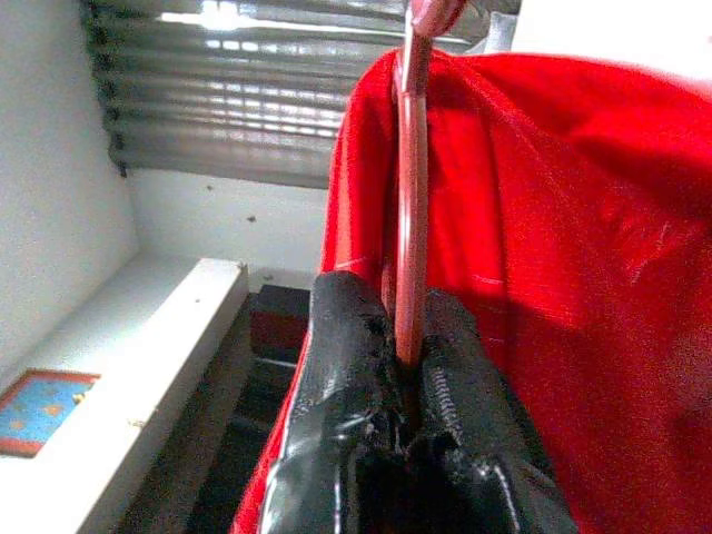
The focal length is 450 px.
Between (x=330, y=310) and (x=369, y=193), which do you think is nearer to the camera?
(x=330, y=310)

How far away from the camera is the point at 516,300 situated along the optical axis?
0.351 feet

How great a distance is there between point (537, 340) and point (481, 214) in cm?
3.7

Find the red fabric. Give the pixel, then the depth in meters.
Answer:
[555,278], 0.106 meters

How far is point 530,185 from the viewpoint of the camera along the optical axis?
119 mm

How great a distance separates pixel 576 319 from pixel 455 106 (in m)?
0.067

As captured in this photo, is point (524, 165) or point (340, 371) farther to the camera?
point (524, 165)

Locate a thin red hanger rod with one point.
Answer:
(413, 200)

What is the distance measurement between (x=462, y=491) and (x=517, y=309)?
5.9cm

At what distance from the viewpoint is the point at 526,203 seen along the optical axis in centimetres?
11.7

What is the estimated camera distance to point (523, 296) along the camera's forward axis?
0.350 feet

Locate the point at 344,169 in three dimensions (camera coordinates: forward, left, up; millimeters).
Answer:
(113, 3, 23)

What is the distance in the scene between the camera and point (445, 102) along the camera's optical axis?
0.128 meters

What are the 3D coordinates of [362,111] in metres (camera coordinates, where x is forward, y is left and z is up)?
(0.115, -0.002, 0.039)

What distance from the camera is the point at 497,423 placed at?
59 mm

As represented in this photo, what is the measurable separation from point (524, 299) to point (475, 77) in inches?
2.65

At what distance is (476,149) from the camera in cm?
12.5

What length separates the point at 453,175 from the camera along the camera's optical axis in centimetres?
12.5

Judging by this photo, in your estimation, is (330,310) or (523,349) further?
(523,349)
